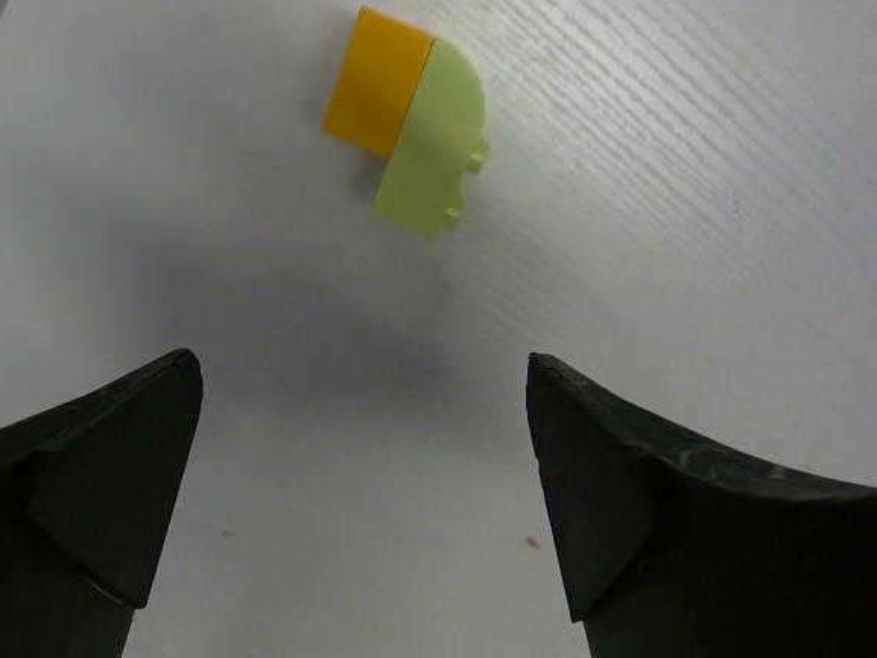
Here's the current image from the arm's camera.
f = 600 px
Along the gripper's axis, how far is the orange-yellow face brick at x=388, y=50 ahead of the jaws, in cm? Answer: 5.7 cm
